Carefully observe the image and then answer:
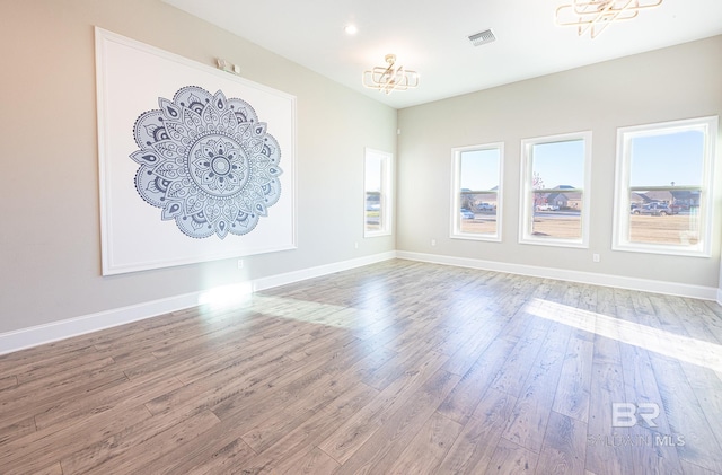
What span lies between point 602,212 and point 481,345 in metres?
3.57

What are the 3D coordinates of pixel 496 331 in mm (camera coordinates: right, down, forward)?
(1310, 902, 3086)

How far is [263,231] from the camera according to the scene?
452 cm

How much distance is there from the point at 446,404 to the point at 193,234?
3.25 metres

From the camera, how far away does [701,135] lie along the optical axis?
13.8ft

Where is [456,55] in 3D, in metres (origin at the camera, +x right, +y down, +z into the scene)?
(1.35, -2.57, 4.53)

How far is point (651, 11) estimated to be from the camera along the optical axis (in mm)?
3479

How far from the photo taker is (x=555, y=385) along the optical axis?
2180mm

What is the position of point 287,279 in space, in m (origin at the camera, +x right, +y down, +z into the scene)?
(-1.13, 0.64, 4.90)

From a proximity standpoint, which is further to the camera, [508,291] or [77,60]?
[508,291]

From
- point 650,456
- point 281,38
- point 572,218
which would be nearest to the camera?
point 650,456

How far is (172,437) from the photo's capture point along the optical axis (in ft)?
5.48

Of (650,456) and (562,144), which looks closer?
(650,456)

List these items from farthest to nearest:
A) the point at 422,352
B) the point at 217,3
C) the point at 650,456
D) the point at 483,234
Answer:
1. the point at 483,234
2. the point at 217,3
3. the point at 422,352
4. the point at 650,456

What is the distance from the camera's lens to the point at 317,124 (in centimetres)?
524

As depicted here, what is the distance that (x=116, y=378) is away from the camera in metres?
2.25

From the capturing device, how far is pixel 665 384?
7.20 feet

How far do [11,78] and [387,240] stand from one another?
583 centimetres

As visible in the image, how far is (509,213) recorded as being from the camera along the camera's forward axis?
18.9 ft

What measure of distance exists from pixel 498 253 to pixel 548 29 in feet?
11.4

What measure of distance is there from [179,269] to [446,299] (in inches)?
128

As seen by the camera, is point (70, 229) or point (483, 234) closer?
point (70, 229)

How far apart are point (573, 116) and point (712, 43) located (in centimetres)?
156
